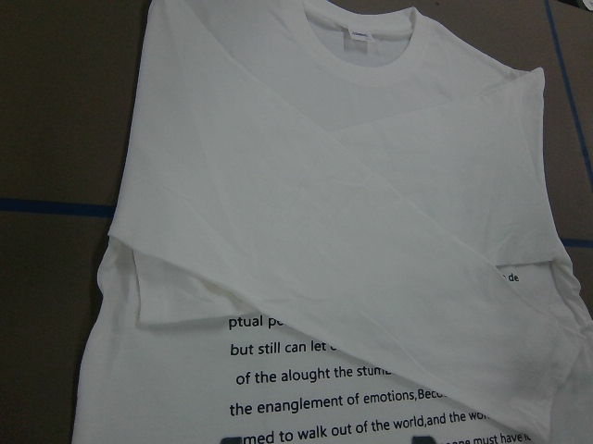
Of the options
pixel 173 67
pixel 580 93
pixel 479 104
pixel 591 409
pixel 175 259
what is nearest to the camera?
pixel 175 259

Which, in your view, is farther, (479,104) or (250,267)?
(479,104)

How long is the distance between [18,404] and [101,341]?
63 mm

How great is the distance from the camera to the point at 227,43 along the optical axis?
437 millimetres

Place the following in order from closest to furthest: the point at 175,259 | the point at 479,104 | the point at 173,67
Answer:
the point at 175,259 < the point at 173,67 < the point at 479,104

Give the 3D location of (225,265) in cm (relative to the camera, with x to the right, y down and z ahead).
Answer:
(-6.1, 3.5, 36.6)

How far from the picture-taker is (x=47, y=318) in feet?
1.025

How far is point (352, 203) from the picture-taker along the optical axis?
429 millimetres

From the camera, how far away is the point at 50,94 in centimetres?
36.1

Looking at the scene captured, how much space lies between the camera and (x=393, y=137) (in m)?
0.473

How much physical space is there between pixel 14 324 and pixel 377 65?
435 millimetres

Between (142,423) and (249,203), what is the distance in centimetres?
19.4

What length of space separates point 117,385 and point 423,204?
33.3 cm

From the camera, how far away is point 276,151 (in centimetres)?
41.8

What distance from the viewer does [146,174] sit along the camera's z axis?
367 millimetres

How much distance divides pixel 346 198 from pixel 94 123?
0.238 meters

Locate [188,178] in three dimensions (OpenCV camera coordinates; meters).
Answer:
(-0.095, -0.040, 0.379)

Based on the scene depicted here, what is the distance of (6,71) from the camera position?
1.161 ft

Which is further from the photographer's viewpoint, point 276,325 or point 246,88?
point 246,88

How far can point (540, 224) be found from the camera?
19.80 inches

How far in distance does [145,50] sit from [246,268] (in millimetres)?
225

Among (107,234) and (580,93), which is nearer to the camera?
(107,234)

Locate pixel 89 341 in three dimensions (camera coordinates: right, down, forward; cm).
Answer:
(-15.2, 8.6, 31.6)
